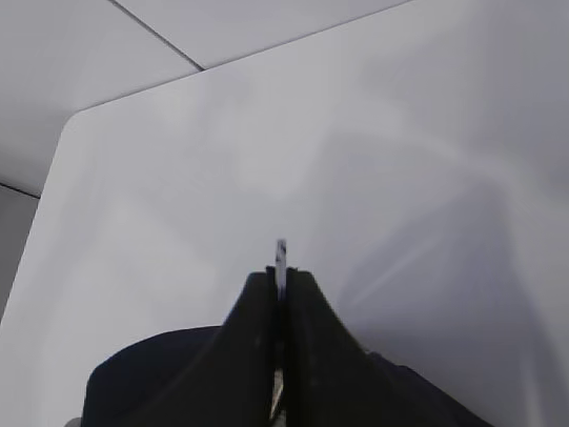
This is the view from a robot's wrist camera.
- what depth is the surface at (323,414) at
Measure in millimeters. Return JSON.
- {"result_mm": 67}
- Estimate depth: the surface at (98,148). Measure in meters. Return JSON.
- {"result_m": 0.620}
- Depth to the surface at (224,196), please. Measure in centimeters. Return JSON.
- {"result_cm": 46.2}
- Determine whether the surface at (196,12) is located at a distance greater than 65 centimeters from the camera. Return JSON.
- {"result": false}
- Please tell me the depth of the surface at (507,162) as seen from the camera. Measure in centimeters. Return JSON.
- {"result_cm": 31.9}
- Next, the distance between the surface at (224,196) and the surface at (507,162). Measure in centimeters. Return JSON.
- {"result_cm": 23.9}
